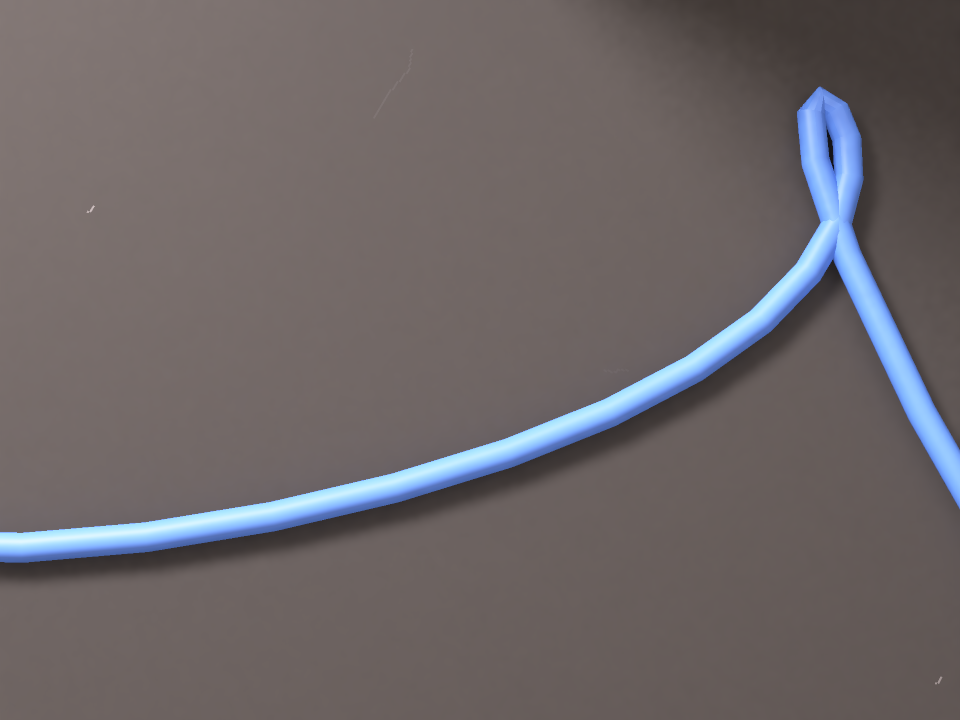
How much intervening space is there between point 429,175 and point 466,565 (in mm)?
74

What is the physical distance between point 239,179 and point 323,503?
6.5cm

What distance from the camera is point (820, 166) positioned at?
45.3cm

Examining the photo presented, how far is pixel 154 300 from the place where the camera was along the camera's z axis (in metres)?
0.444

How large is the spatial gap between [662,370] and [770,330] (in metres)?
0.022

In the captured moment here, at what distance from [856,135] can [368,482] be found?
0.114m

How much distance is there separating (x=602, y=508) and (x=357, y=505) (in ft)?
0.150

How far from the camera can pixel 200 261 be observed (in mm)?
446

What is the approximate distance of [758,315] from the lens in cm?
44.6

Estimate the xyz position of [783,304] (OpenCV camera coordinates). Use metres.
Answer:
(0.057, -0.010, 0.447)

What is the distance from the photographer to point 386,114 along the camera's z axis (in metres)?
0.455

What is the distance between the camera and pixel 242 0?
18.01 inches

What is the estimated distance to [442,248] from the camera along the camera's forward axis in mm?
450

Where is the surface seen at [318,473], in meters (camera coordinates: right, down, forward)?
(-0.030, 0.021, 0.440)

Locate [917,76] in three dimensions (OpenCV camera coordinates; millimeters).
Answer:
(85, -55, 464)

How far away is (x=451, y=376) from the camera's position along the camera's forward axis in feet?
1.461

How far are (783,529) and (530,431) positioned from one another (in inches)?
1.99

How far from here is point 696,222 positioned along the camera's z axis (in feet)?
1.492
